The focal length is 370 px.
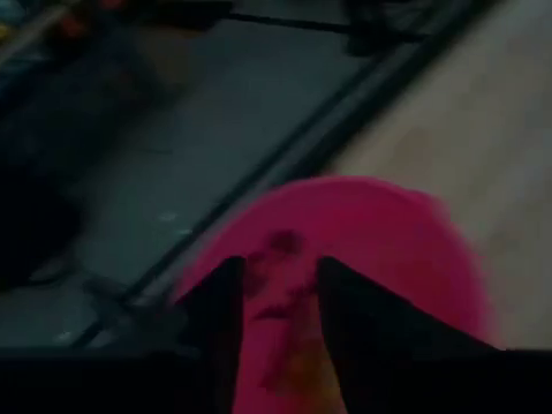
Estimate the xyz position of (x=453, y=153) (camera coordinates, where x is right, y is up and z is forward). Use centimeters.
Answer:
(15.4, 4.6, 33.6)

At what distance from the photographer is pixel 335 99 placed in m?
1.860

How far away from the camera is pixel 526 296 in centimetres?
24.6

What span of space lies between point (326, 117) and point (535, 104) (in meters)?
1.507

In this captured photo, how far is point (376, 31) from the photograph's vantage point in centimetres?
199.2

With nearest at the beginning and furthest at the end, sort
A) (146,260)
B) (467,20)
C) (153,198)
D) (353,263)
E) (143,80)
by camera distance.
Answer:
(353,263) → (467,20) → (146,260) → (153,198) → (143,80)

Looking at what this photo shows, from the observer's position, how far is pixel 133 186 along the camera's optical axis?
6.982 ft

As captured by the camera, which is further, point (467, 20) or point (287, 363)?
point (467, 20)

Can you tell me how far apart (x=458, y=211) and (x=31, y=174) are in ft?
7.306

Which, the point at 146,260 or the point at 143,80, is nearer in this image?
the point at 146,260

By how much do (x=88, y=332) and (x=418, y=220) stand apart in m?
1.737

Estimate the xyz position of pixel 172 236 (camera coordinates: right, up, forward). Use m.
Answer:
(-0.490, -0.141, 1.728)

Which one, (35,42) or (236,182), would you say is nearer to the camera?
(236,182)

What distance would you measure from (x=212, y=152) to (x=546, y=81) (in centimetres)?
177.7

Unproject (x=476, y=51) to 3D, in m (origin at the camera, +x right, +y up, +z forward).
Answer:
(0.208, 0.162, 0.403)

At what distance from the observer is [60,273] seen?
1.908 meters

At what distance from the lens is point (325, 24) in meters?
2.346

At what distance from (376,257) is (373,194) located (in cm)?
4.1

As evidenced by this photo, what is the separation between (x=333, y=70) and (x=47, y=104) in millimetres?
1835

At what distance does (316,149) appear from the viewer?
0.388 metres

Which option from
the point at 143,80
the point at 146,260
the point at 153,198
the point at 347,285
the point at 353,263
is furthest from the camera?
the point at 143,80

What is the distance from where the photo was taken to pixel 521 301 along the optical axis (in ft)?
0.807

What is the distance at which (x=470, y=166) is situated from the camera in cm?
32.2
